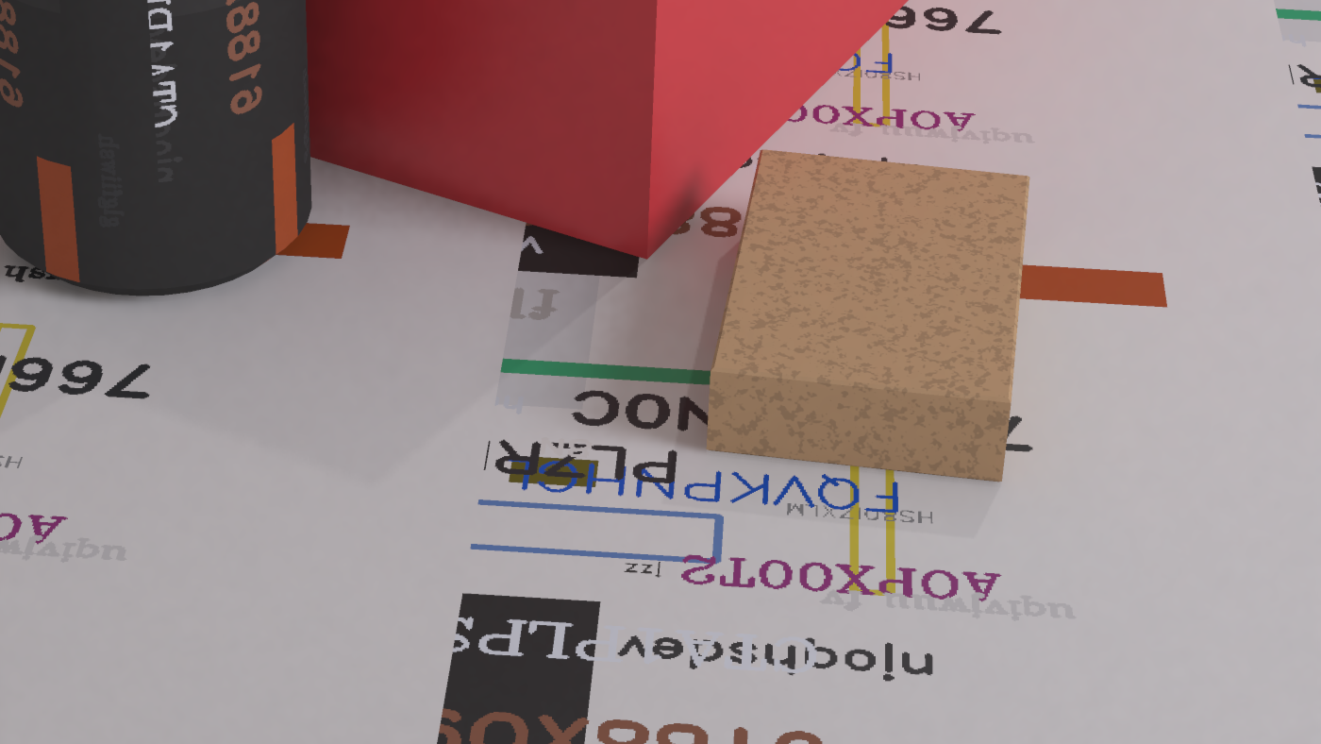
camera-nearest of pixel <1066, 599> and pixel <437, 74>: pixel <1066, 599>
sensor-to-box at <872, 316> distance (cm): 81.9
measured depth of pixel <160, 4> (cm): 80.8
